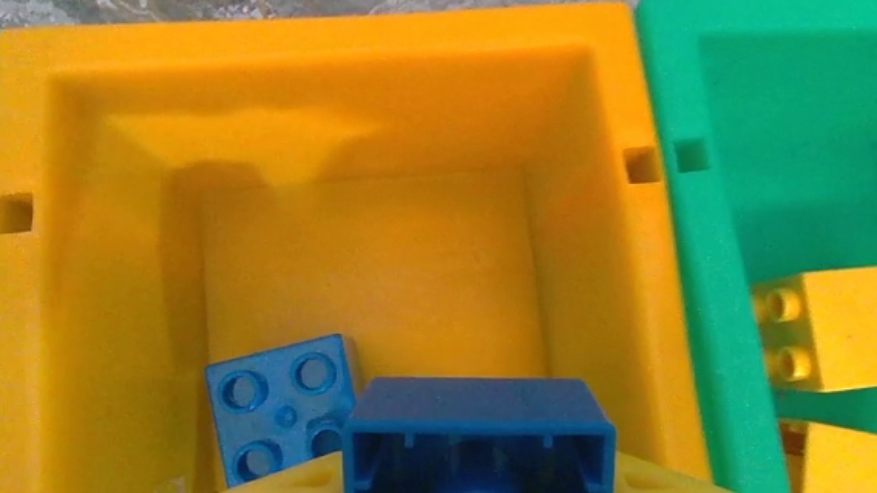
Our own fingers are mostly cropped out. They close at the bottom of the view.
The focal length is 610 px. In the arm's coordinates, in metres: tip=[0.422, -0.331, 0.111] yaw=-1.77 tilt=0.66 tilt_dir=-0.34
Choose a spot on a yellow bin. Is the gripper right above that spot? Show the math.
Yellow bin: at (434, 187)
Going straight down, the gripper lands at: (476, 487)
Offset right in the image ≈ -0.004 m
Offset up in the image ≈ 0.076 m
Image right, in the arm's axes = (cos(yaw), sin(yaw)) = (cos(-1.77), sin(-1.77)) = (-0.198, -0.980)
Image up, in the arm's axes = (-sin(yaw), cos(yaw)) = (0.980, -0.198)
Move = offset right · image right + offset up · image up = -0.004 · (-0.198, -0.980) + 0.076 · (0.980, -0.198) = (0.075, -0.011) m
New position = tip + move = (0.422, -0.331) + (0.075, -0.011) = (0.497, -0.342) m
Distance to move = √(0.075² + (-0.011)²) = 0.076 m
Lined up (within 0.02 m)? 0.076 ≥ 0.02, so no
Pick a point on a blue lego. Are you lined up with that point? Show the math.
Blue lego: at (479, 481)
Going straight down, the gripper lands at: (476, 487)
Offset right in the image ≈ -0.002 m
Offset up in the image ≈ 0.005 m
Image right, in the arm's axes = (cos(yaw), sin(yaw)) = (cos(-1.77), sin(-1.77)) = (-0.198, -0.980)
Image up, in the arm's axes = (-sin(yaw), cos(yaw)) = (0.980, -0.198)
Move = offset right · image right + offset up · image up = -0.002 · (-0.198, -0.980) + 0.005 · (0.980, -0.198) = (0.005, 0.001) m
New position = tip + move = (0.422, -0.331) + (0.005, 0.001) = (0.427, -0.330) m
Distance to move = √(0.005² + 0.001²) = 0.005 m
Lined up (within 0.02 m)? 0.005 < 0.02, so yes
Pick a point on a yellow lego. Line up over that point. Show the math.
Yellow lego: at (846, 328)
Going straight down, the gripper lands at: (476, 487)
Offset right in the image ≈ 0.105 m
Offset up in the image ≈ 0.030 m
Image right, in the arm's axes = (cos(yaw), sin(yaw)) = (cos(-1.77), sin(-1.77)) = (-0.198, -0.980)
Image up, in the arm's axes = (-sin(yaw), cos(yaw)) = (0.980, -0.198)
Move = offset right · image right + offset up · image up = 0.105 · (-0.198, -0.980) + 0.030 · (0.980, -0.198) = (0.009, -0.109) m
New position = tip + move = (0.422, -0.331) + (0.009, -0.109) = (0.431, -0.440) m
Distance to move = √(0.009² + (-0.109)²) = 0.109 m
Already lined up (within 0.02 m)? 0.109 ≥ 0.02, so no
